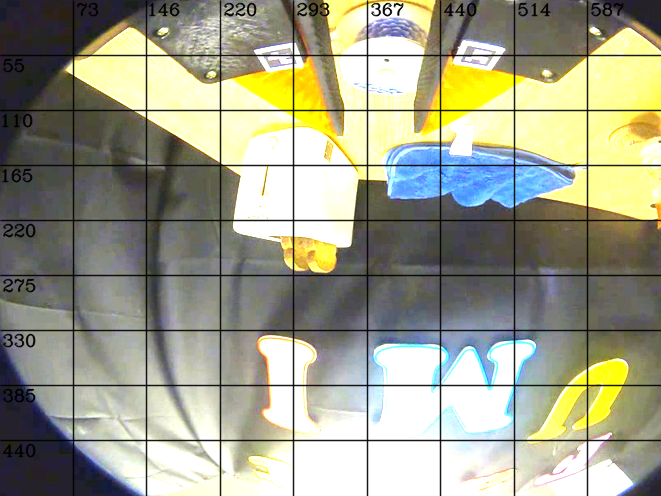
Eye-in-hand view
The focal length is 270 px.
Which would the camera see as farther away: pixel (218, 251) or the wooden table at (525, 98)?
pixel (218, 251)
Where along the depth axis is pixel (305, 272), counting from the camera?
roughly 0.559 meters
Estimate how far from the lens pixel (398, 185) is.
roughly 0.425 meters
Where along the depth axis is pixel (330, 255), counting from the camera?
roughly 0.438 meters
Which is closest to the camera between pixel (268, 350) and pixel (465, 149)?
pixel (465, 149)
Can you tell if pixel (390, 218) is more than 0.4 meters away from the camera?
yes
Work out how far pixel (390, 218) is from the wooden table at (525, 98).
roughly 0.374 meters
